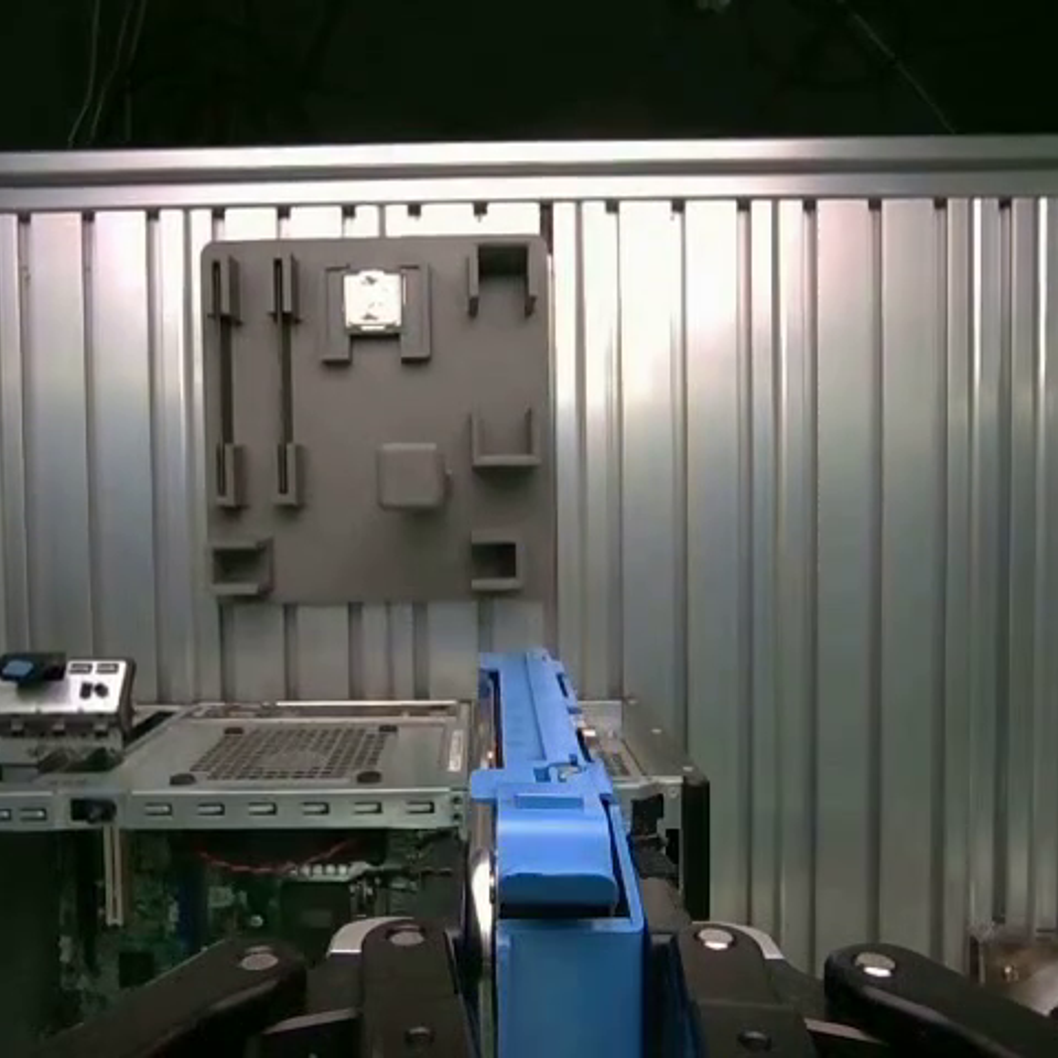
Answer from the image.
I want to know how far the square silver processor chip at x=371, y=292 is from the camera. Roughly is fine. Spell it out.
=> fifty-one centimetres
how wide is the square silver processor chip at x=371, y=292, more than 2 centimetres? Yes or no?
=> yes
